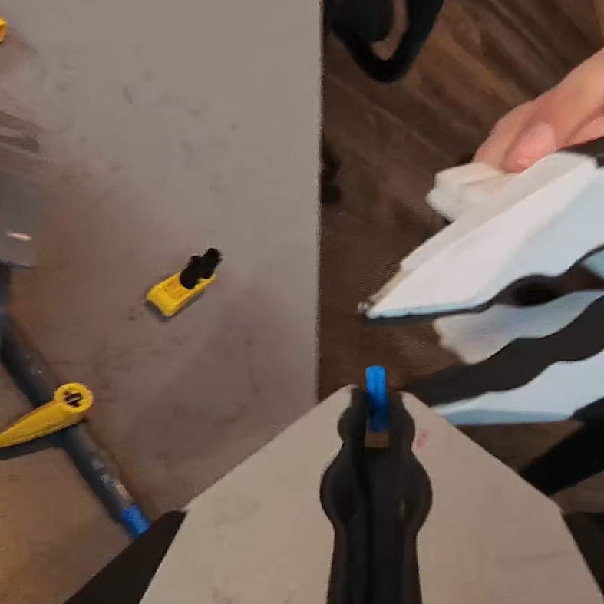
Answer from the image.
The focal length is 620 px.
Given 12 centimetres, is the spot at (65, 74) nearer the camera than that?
no

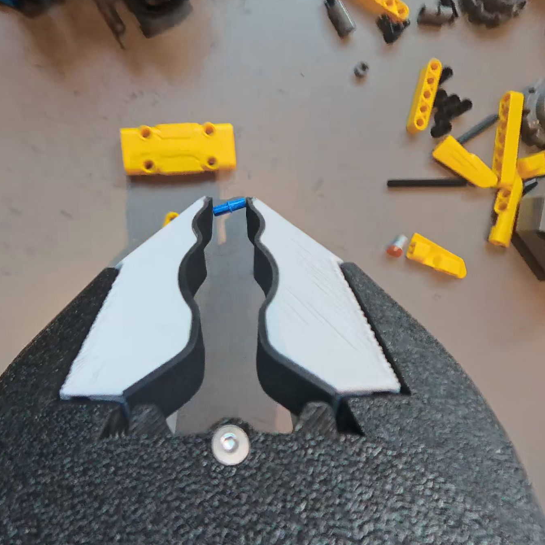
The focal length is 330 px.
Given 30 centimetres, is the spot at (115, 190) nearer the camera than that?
yes

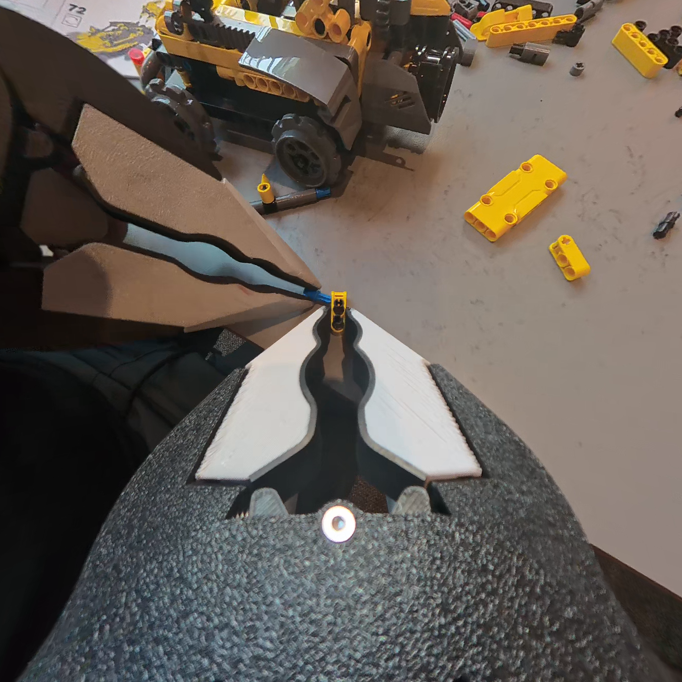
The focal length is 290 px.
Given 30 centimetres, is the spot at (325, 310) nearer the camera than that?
yes

